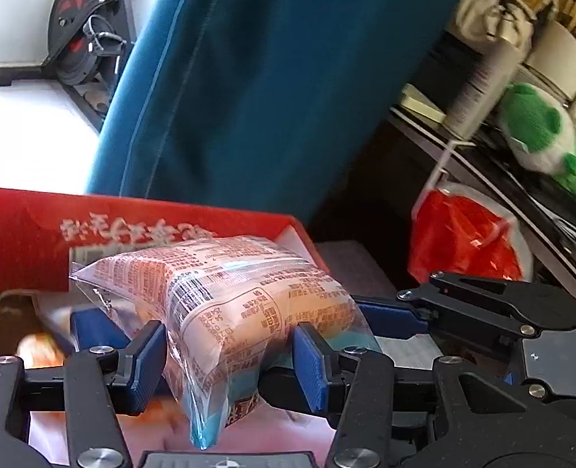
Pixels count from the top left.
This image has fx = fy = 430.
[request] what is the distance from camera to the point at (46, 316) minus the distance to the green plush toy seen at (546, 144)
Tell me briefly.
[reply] Just about -7.6 in.
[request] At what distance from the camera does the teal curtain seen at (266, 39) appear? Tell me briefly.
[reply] Roughly 15.2 in.
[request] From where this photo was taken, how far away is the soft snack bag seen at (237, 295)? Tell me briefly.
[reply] Roughly 6.4 in from the viewpoint.
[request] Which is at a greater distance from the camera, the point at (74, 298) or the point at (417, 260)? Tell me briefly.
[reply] The point at (417, 260), I'd say.
